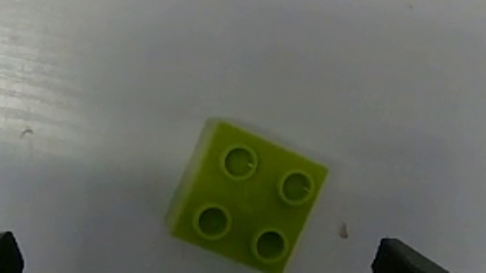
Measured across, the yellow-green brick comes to 1.4 inches.
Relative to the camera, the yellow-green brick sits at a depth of 6.8 inches.
